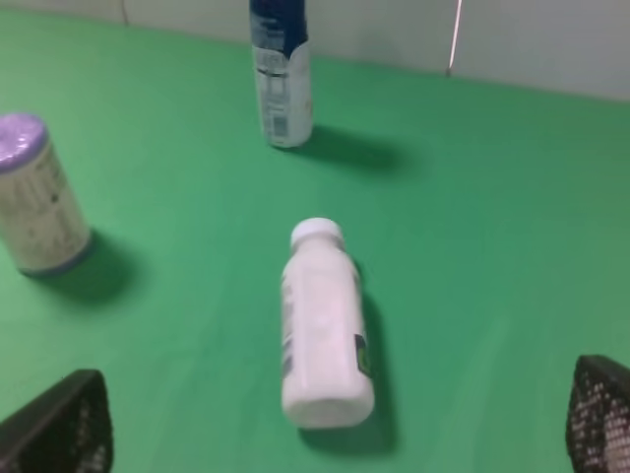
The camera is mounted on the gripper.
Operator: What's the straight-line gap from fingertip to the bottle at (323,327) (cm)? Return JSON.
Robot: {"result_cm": 25.2}
